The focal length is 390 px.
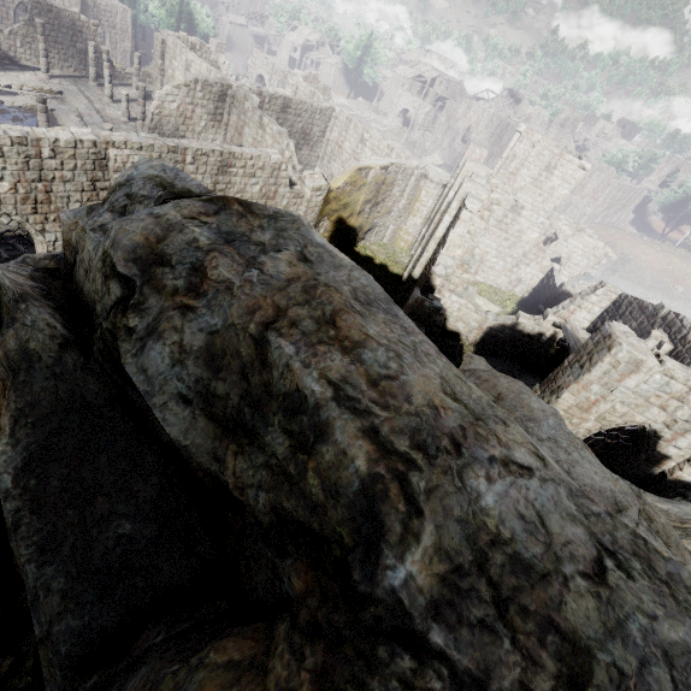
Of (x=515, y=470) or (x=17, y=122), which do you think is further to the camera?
(x=17, y=122)

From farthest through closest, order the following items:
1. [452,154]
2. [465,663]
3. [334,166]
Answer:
[452,154]
[334,166]
[465,663]

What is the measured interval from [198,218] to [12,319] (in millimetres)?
1246

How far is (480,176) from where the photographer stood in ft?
64.3

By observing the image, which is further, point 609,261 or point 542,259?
point 609,261

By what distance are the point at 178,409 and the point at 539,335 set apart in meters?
23.7

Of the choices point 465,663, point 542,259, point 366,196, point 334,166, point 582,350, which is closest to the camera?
point 465,663

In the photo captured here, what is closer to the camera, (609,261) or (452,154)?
(609,261)

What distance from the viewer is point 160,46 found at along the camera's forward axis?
92.6ft

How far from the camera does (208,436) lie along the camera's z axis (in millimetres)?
1594

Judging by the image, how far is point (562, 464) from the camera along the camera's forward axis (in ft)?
15.4

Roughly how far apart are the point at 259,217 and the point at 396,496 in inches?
62.1

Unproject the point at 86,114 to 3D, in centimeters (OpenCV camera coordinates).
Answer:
(-1963, -1748, 2835)

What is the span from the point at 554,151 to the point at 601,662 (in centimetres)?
3481

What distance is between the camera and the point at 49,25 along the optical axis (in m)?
30.8

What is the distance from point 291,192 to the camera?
20942 mm

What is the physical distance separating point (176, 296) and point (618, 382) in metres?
12.8

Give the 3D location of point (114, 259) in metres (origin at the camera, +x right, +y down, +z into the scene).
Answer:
(-1.20, -0.45, 1.98)

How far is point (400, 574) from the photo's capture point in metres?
1.12

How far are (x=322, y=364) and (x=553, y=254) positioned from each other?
37.3 metres

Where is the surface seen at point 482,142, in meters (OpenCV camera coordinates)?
(21.98, -32.74, 60.86)

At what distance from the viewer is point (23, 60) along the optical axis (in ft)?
103

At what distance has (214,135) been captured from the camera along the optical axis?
2592 centimetres
